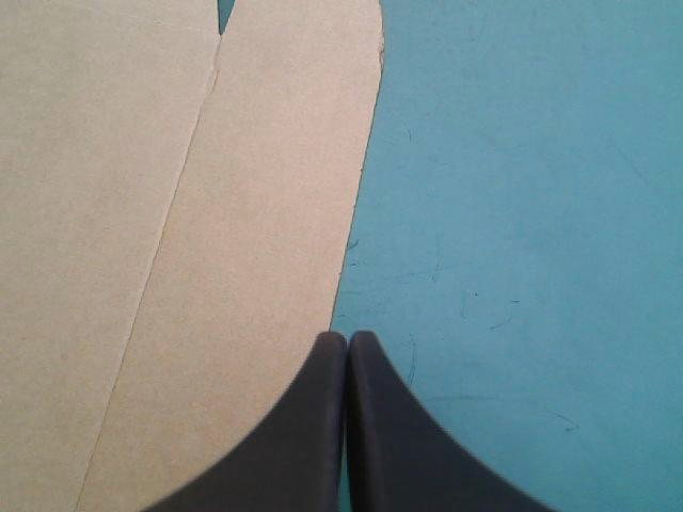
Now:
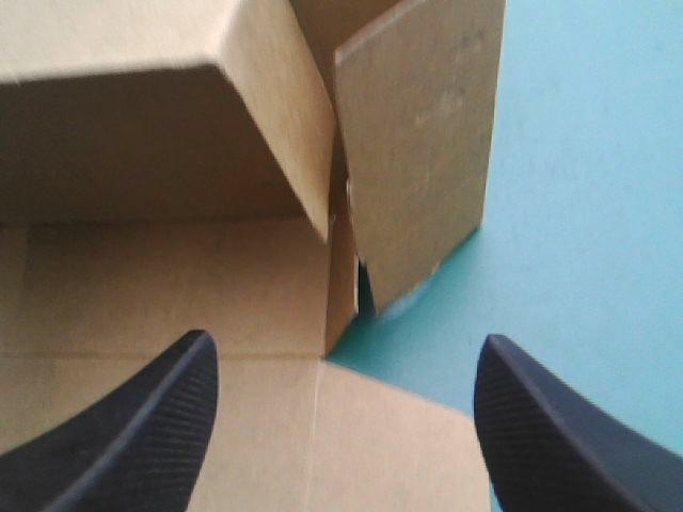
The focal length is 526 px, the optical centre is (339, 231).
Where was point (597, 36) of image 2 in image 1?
out of view
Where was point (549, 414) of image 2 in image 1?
on the gripper
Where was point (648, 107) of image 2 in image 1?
out of view
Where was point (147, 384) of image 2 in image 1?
on the gripper
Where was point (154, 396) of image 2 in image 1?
on the gripper
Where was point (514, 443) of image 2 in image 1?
on the gripper
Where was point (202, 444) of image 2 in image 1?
on the gripper
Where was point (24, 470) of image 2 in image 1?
on the gripper
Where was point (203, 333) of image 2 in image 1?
on the gripper
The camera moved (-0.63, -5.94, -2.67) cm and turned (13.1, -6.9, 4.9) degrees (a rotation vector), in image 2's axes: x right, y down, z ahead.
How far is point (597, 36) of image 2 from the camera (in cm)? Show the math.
Match in image 1: out of view, so can't triangulate
Depth by eye ≈ 41.5 cm
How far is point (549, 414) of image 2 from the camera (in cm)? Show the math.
Match in image 1: it moves with the camera, so can't triangulate
Depth by eye ≈ 8.5 cm
